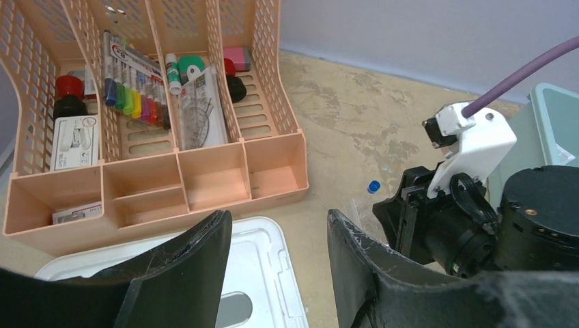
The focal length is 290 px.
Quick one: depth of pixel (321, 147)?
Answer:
50.1 centimeters.
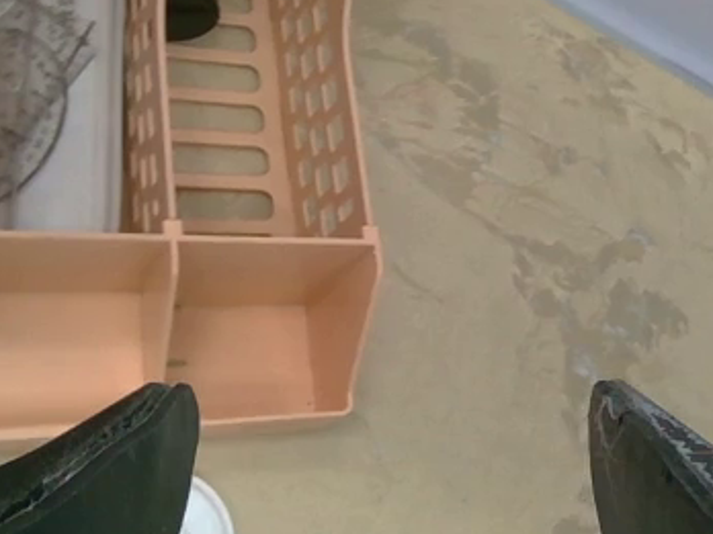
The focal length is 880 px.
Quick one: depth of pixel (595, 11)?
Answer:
59.1 centimeters.
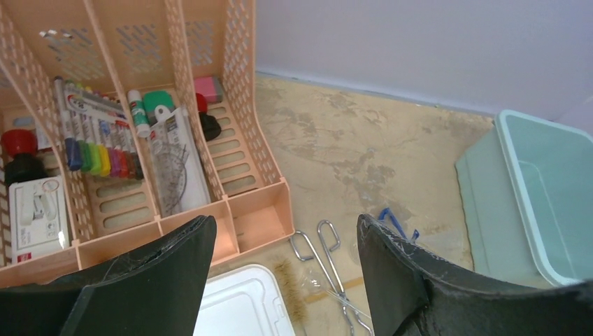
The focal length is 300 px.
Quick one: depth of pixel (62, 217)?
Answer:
35.8 centimeters.
